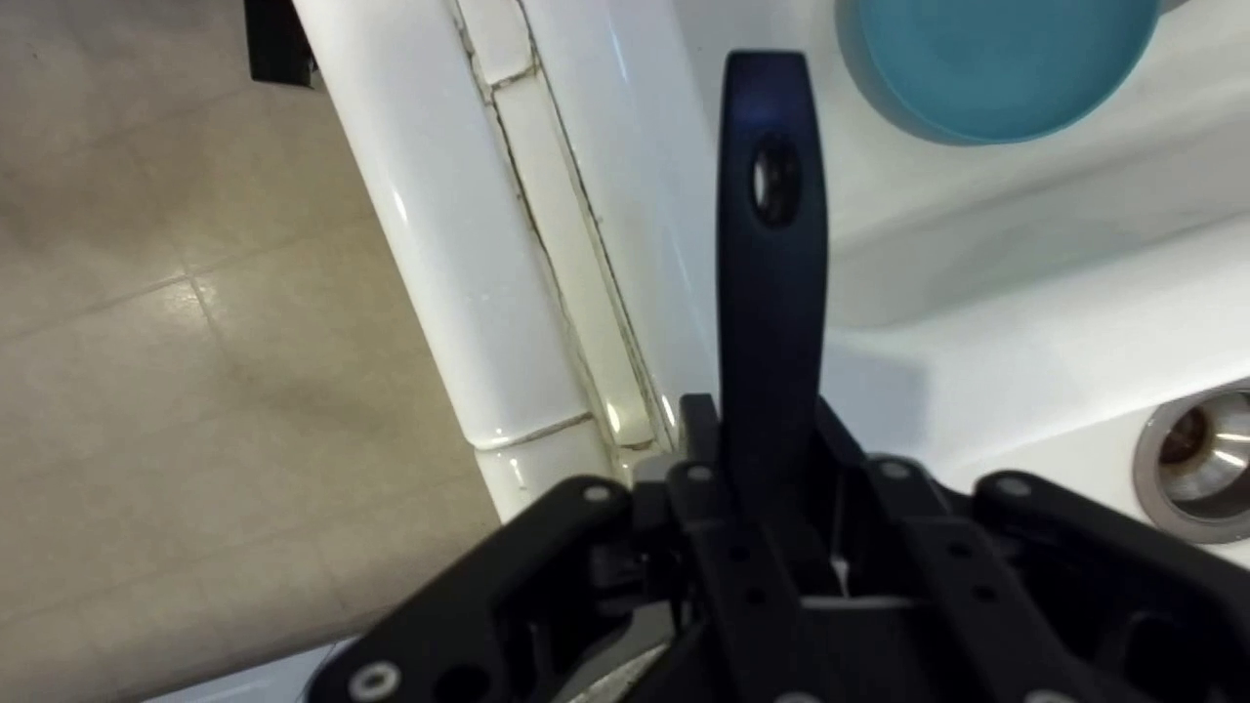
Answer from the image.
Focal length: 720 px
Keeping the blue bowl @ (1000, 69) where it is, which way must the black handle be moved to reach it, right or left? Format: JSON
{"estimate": "right"}
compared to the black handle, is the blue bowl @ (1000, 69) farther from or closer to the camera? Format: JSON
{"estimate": "farther"}
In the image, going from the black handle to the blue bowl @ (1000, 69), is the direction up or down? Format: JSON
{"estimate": "up"}
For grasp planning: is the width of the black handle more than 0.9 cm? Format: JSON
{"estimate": true}
